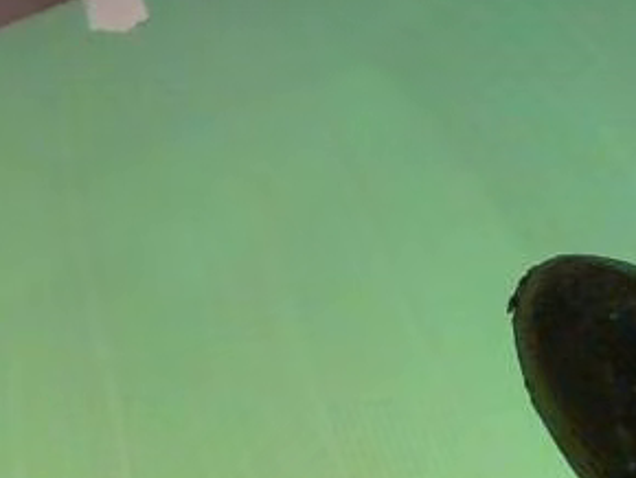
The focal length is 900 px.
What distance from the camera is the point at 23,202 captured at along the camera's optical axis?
0.412 meters

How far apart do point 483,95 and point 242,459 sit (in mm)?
194

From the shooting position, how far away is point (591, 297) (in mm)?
92

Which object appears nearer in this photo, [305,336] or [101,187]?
[305,336]

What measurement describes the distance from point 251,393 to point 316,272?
0.188 ft

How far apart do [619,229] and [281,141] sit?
0.481 feet

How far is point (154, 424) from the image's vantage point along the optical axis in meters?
0.326

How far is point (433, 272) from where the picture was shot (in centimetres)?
34.7

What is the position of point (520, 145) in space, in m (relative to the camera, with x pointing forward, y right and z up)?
(0.380, 0.083, 0.038)

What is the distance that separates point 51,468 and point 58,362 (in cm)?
4.6

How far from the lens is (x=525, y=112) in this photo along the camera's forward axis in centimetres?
39.2

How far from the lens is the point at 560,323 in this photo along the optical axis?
9.5 cm

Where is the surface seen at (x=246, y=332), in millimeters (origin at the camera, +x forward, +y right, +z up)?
(345, -28, -37)

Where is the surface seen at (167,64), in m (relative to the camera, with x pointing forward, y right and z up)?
(0.458, -0.079, 0.091)

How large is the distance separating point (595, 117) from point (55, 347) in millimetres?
243

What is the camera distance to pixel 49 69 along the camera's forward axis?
1.558 ft

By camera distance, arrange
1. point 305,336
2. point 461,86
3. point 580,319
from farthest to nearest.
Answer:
1. point 461,86
2. point 305,336
3. point 580,319

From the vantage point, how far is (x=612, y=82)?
0.395m

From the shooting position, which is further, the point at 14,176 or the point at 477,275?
the point at 14,176

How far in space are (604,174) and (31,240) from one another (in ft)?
0.806

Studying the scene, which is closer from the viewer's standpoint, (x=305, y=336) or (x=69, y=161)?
(x=305, y=336)

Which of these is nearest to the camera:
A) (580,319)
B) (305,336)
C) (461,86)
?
(580,319)

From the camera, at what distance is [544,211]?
0.357 metres
